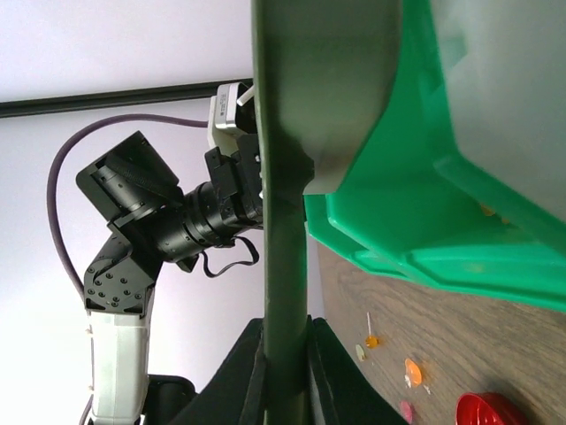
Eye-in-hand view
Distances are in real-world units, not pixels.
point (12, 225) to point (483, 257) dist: 1.005 m
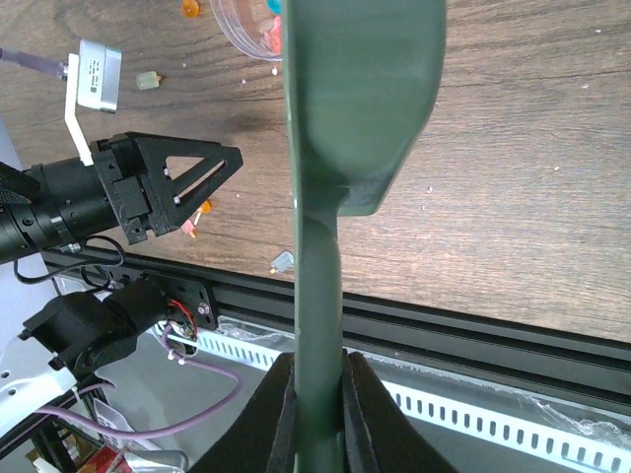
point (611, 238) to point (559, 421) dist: 0.159 m
